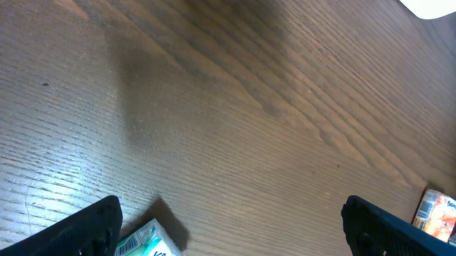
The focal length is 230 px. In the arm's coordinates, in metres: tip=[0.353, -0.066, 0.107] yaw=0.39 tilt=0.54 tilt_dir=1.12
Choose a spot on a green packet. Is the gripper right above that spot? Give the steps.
Green packet: pixel (149, 242)
Going straight down, the gripper lands at: (173, 152)
Error right in the picture ≈ -0.024 m
Error up in the picture ≈ -0.064 m
Picture right, in the arm's axes = (cos(yaw), sin(yaw)) = (cos(0.39), sin(0.39)) = (0.925, 0.380)
Picture up, in the arm's axes = (-sin(yaw), cos(yaw)) = (-0.380, 0.925)
Move = error right * picture right + error up * picture up = -0.024 * (0.925, 0.380) + (-0.064) * (-0.380, 0.925) = (0.002, -0.068) m
Target = tip + move = (0.353, -0.066) + (0.002, -0.068) = (0.355, -0.134) m
Length of the move = sqrt(0.002^2 + (-0.068)^2) = 0.068 m
Lined up (within 0.02 m)? 0.068 >= 0.02, so no
